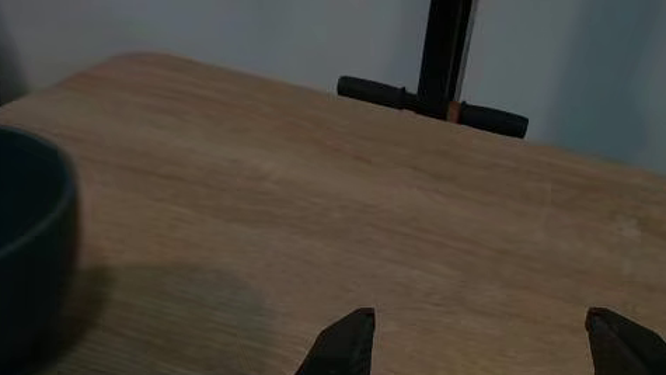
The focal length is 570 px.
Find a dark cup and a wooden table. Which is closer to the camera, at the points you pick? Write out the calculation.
Dark cup: pixel (9, 259), depth ≈ 15.4 cm
Wooden table: pixel (529, 243), depth ≈ 30.1 cm
Depths: 15.4 < 30.1
Closer to the camera: dark cup
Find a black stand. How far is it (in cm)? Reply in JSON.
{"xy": [450, 21], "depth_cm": 70.9}
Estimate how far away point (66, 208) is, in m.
0.17
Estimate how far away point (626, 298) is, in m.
0.27
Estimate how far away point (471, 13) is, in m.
0.72
